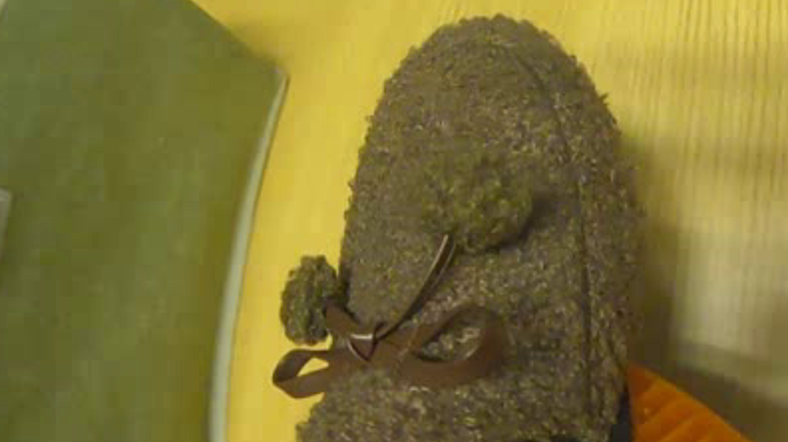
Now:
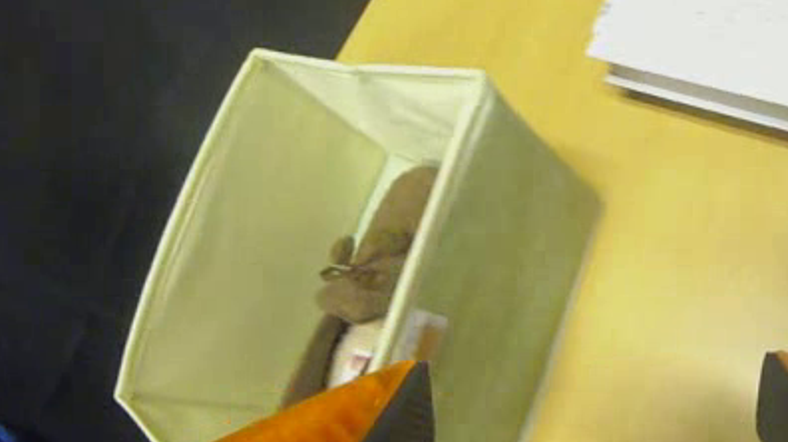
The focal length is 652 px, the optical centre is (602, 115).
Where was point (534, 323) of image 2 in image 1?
[182, 222]
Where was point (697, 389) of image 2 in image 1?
hidden
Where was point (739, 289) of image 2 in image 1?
hidden
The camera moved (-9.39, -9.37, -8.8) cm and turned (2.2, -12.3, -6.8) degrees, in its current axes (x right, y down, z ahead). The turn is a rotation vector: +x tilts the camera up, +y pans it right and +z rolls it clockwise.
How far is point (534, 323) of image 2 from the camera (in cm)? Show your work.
Same point in image 1: (182, 222)
Lens distortion: too large to triangulate
Estimated depth ~ 35.8 cm
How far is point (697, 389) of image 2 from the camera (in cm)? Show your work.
Same point in image 1: hidden, so can't triangulate
Estimated depth ~ 34.6 cm
